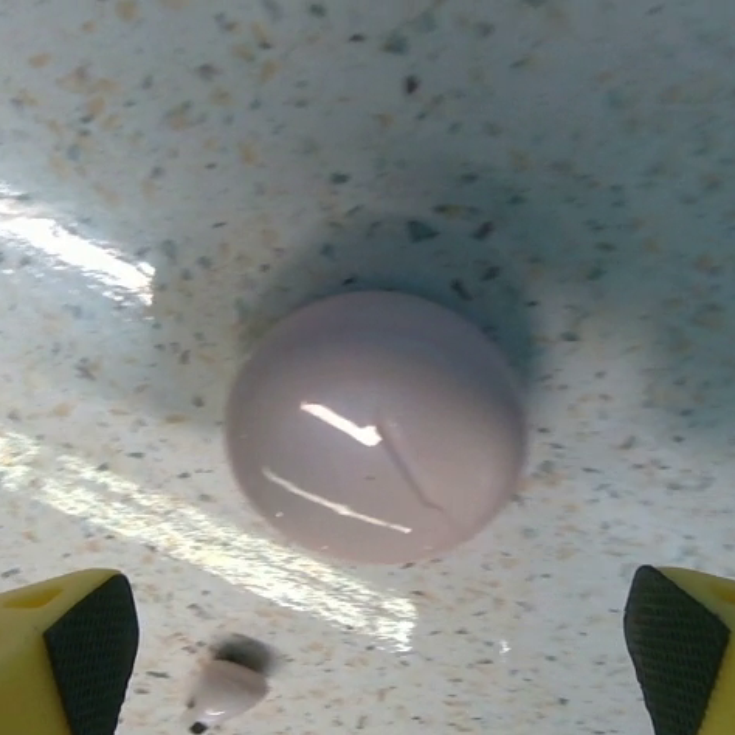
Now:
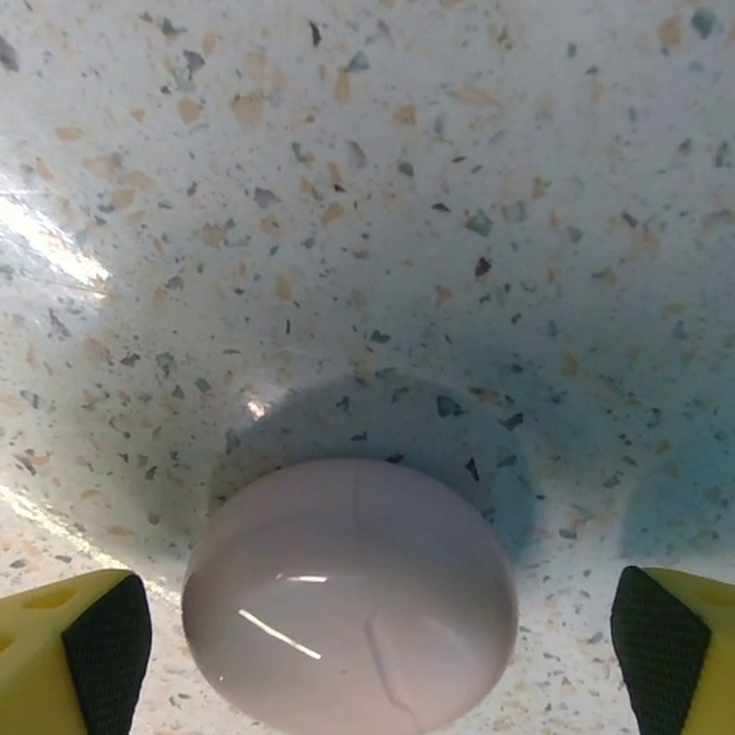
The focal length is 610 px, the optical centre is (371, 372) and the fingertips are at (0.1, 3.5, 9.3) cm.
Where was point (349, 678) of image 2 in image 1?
[376, 483]
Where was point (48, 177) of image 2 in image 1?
[34, 104]
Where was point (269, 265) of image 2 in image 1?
[229, 135]
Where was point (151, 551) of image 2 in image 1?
[204, 432]
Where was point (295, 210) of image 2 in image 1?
[236, 76]
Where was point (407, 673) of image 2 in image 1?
[432, 476]
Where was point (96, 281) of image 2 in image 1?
[96, 188]
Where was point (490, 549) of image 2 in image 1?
[491, 357]
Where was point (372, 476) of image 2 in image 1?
[361, 303]
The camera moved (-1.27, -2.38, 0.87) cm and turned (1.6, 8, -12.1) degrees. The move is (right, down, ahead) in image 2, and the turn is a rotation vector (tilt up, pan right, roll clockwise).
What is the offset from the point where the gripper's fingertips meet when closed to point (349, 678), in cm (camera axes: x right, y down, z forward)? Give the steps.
Same point in image 1: (376, 483)
Lens distortion: small
Corrected for the turn = (376, 483) rotated by (-1.6, -8, 12.1) degrees = (265, 491)
Parallax in y = 491 - 678 = -187 px
Pixels from centre = 491 - 372 = 119 px
Depth = (focal length * move down - pixels from centre * move ahead) / parallax = (610 * (-2.38) - 119 * 0.87) / (-187) = (-1451.8 - 103.53) / (-187) = -1555.33 / (-187) = 8.3 cm
Right of the camera = (x - centre x) * depth / focal length = (349 - 371) * 8.3 / 610 = -0.3 cm
Down from the camera = (y - centre y) * depth / focal length = (678 - 372) * 8.3 / 610 = 4.2 cm
From the fingertips = (right, down, depth) - fingertips = (-0.3, 4.2, 8.3) - (0.1, 3.5, 9.3) = (-0.4, 0.7, -1.0) cm
Would the fingertips close on that exact spot? yes
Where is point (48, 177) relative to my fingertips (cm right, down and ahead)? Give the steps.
Same point in image 1: (34, 104)
Lens distortion: small
Corrected for the turn = (34, 104) rotated by (-1.6, -8, 12.1) degrees = (-11, 24)
Parallax in y = 24 - 177 = -153 px
Pixels from centre = 24 - 372 = -348 px
Depth = (focal length * move down - pixels from centre * move ahead) / parallax = (610 * (-2.38) - (-348) * 0.87) / (-153) = (-1451.8 - (-302.76)) / (-153) = -1149.04 / (-153) = 7.5 cm
Right of the camera = (x - centre x) * depth / focal length = (48 - 371) * 7.5 / 610 = -4.0 cm
Down from the camera = (y - centre y) * depth / focal length = (177 - 372) * 7.5 / 610 = -2.4 cm
From the fingertips = (right, down, depth) - fingertips = (-4.0, -2.4, 7.5) - (0.1, 3.5, 9.3) = (-4.1, -5.9, -1.8) cm
Would the fingertips close on that exact spot? no
